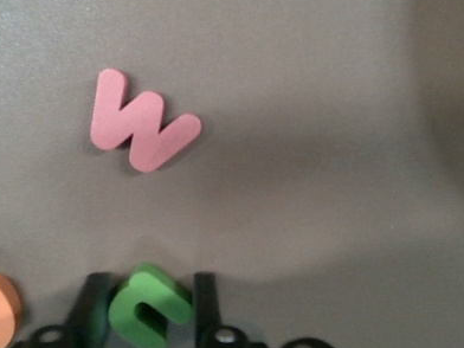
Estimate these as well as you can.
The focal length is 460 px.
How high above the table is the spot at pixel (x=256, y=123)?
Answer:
0 millimetres
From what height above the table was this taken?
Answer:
151 millimetres
